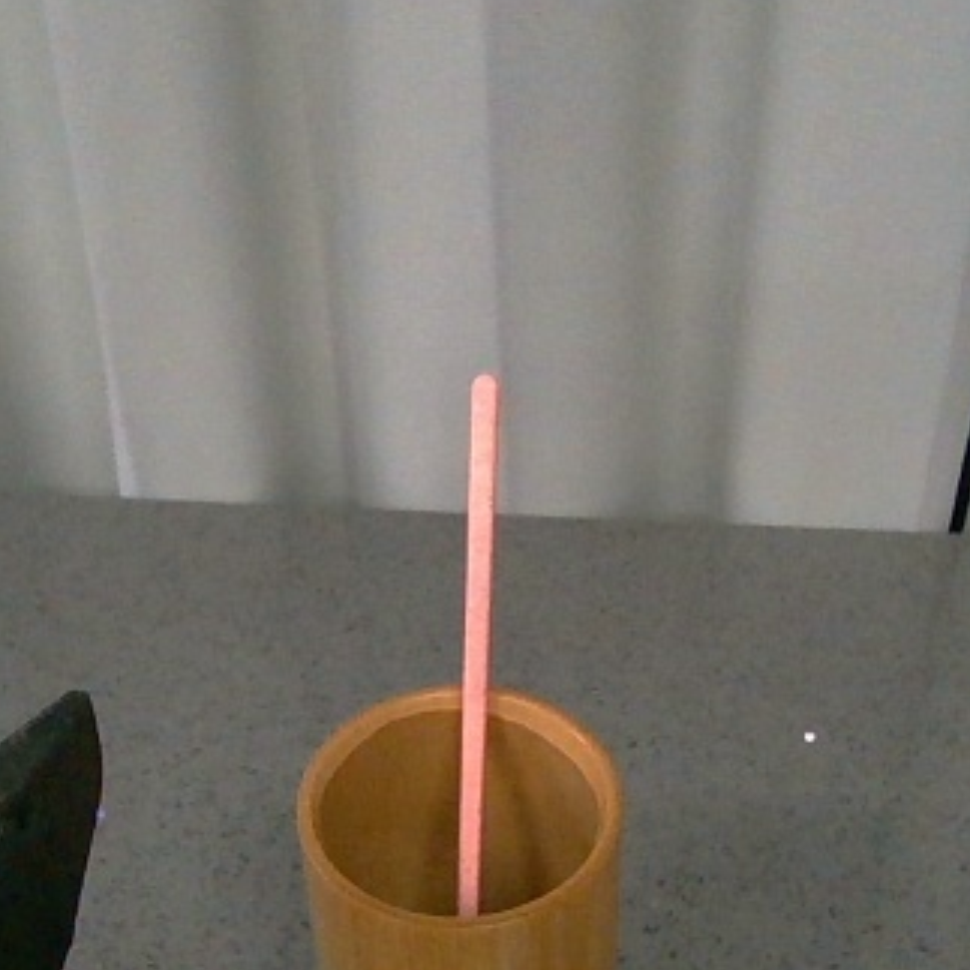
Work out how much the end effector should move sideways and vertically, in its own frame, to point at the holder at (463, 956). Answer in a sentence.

In the end effector's frame, pointing the fingers straight at the holder at (463, 956) calls for a shift of 1.0 cm to the left and 16.1 cm down.

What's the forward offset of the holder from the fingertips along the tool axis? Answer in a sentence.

The holder lies ahead of the gripper tips, along the gripper axis, by 10.0 cm.

